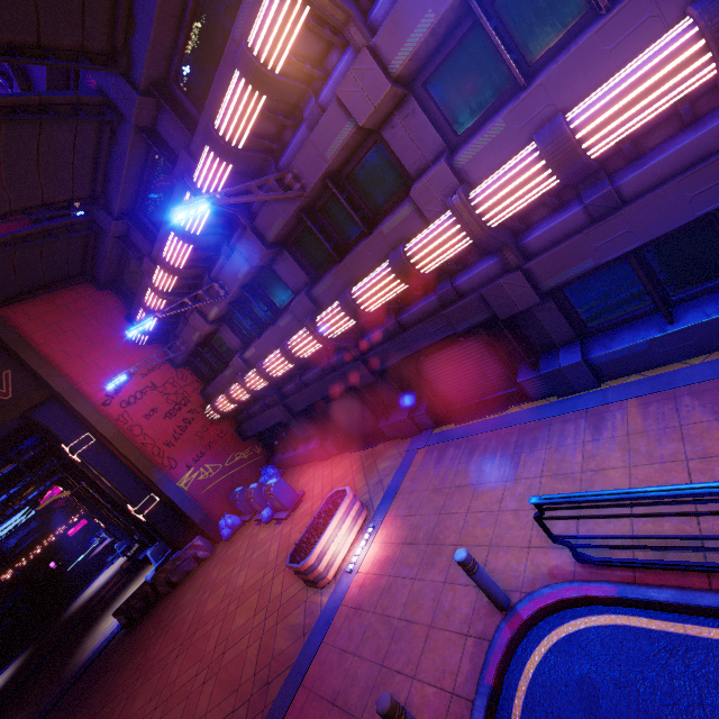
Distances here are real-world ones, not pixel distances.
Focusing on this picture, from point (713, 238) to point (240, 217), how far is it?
9986mm

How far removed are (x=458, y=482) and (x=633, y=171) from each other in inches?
255

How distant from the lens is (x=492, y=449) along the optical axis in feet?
26.6

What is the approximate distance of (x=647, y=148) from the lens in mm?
5500

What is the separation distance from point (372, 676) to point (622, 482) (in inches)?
192

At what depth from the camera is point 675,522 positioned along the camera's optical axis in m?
4.52

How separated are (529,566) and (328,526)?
462cm

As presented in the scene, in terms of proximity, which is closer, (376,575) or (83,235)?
(376,575)

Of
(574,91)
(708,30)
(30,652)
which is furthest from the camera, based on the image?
(30,652)

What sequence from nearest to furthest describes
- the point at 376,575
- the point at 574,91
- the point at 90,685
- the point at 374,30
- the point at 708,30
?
the point at 708,30
the point at 574,91
the point at 374,30
the point at 376,575
the point at 90,685

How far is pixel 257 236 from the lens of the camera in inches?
381

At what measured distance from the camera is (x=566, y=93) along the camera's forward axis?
526 cm

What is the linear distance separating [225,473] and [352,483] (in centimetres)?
805

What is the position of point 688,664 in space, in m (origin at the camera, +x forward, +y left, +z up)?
(3.63, -3.32, -3.08)

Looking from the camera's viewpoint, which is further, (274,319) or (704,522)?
(274,319)

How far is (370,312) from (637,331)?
546 centimetres

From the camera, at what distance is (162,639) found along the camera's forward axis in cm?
1159

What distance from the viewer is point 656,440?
559 centimetres

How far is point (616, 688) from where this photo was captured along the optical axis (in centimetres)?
384

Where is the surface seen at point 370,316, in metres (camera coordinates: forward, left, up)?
(8.99, -0.27, 1.08)

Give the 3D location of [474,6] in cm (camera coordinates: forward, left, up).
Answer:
(531, -170, 522)

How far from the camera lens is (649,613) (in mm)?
4141

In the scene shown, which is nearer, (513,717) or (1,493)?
(513,717)
